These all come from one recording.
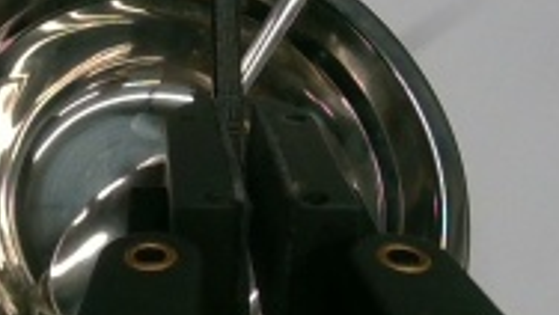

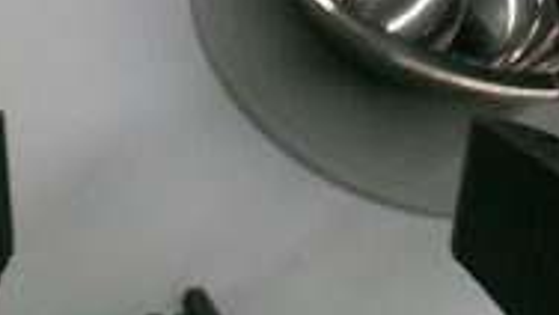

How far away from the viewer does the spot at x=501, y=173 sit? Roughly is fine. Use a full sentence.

Seen from the camera, the spot at x=501, y=173 lies at a depth of 4 in.

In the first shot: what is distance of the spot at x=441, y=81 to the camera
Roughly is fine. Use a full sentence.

The spot at x=441, y=81 lies at roughly 10 in from the camera.

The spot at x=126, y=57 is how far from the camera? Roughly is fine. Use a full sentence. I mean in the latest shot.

The spot at x=126, y=57 lies at roughly 8 in from the camera.

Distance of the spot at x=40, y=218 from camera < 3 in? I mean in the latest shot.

no

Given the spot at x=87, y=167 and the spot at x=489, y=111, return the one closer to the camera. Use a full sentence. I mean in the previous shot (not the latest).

Between the spot at x=87, y=167 and the spot at x=489, y=111, the one that comes first in depth is the spot at x=87, y=167.

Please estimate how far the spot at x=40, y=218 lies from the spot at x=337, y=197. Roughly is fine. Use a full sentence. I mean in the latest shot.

The 3D distance between the spot at x=40, y=218 and the spot at x=337, y=197 comes to 3 in.

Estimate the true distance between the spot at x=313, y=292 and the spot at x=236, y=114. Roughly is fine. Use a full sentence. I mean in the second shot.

A string stretched from the spot at x=313, y=292 to the spot at x=236, y=114 would measure 2 in.

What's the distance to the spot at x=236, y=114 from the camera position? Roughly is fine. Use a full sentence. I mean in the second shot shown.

The spot at x=236, y=114 is at a depth of 8 in.

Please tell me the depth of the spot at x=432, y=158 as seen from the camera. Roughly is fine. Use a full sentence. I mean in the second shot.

The spot at x=432, y=158 is at a depth of 8 in.

